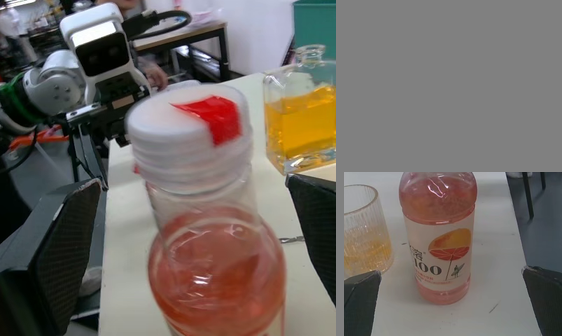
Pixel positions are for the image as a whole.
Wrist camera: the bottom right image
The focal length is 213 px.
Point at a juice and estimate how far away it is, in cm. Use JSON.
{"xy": [438, 194], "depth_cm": 15.4}
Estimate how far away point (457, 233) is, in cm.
17.0
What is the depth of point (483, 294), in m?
0.235
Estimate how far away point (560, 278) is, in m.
0.075
